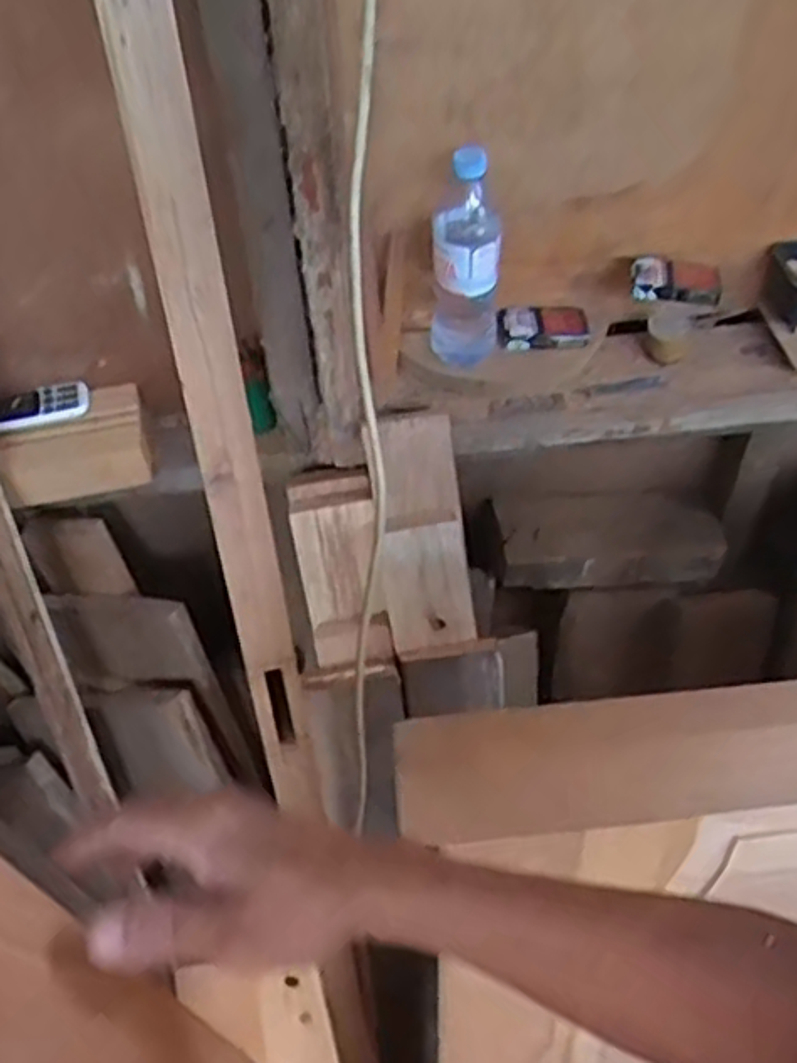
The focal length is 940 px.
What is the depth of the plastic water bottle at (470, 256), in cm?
95.6
